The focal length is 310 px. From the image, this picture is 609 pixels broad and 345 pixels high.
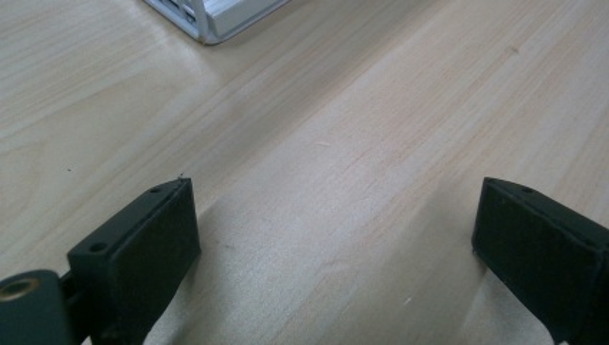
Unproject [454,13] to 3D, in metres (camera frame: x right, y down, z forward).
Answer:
(0.077, -0.082, 0.160)

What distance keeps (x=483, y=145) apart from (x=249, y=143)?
0.305ft

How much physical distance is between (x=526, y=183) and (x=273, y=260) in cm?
9.7

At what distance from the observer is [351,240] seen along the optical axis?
10.6cm

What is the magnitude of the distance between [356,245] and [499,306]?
0.045 metres

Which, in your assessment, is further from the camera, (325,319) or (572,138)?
(572,138)

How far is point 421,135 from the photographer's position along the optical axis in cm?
12.5

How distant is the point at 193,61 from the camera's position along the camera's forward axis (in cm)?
14.4

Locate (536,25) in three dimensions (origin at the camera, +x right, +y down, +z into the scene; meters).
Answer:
(0.117, -0.074, 0.156)

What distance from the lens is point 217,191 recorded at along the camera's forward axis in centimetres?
11.4

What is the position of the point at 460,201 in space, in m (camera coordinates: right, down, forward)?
(0.056, 0.011, 0.112)

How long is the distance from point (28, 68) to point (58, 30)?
0.084 feet

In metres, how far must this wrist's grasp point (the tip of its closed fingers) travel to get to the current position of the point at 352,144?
0.023

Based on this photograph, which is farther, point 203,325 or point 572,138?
point 572,138

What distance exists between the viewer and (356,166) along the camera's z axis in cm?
11.9

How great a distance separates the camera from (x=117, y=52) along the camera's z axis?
147 millimetres

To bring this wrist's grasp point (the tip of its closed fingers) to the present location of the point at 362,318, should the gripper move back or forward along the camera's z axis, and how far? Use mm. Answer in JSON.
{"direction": "back", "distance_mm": 19}

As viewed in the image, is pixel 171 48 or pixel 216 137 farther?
pixel 171 48

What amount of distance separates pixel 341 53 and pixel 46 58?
138 mm

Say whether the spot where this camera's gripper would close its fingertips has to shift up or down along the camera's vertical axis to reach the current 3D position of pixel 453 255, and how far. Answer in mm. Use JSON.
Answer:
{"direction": "down", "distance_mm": 20}

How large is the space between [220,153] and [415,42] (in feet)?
0.349

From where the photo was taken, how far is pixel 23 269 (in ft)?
0.333

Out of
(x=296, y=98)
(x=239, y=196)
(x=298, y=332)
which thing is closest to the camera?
(x=298, y=332)

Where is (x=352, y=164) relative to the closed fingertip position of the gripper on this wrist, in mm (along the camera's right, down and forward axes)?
(9, -11, 6)

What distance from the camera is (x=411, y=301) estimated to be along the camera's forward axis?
97 millimetres

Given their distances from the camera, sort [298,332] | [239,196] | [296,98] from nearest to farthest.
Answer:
[298,332] < [239,196] < [296,98]

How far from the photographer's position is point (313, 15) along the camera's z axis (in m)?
0.159
